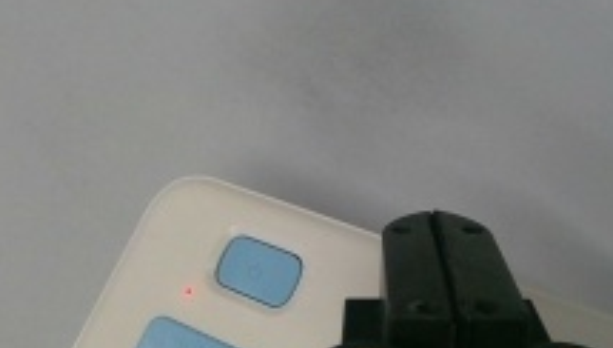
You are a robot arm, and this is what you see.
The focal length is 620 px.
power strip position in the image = [192, 346]
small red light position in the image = [189, 292]
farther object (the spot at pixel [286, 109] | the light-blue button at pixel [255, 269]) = spot at pixel [286, 109]
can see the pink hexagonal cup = No
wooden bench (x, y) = Not in frame
